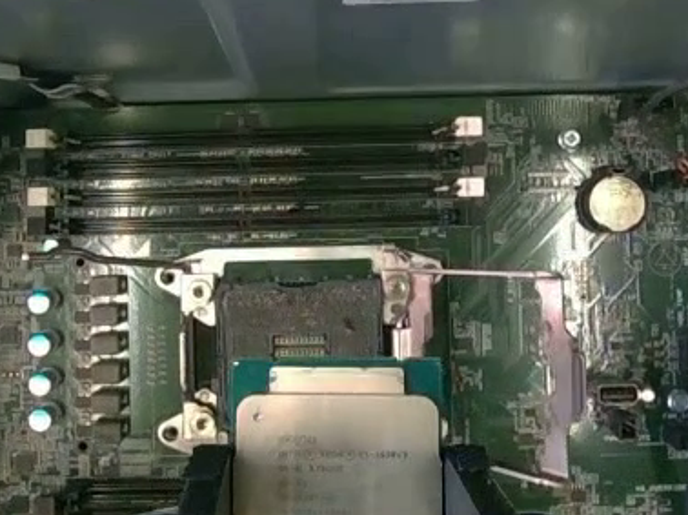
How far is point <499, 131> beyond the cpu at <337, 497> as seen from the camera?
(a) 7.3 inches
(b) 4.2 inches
b
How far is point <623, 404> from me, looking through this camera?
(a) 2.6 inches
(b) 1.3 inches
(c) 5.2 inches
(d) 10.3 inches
d
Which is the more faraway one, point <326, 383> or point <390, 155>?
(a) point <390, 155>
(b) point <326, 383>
a
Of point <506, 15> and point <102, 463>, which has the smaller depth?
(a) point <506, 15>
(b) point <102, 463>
a
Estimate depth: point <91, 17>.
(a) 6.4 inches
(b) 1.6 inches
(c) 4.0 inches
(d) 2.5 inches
a
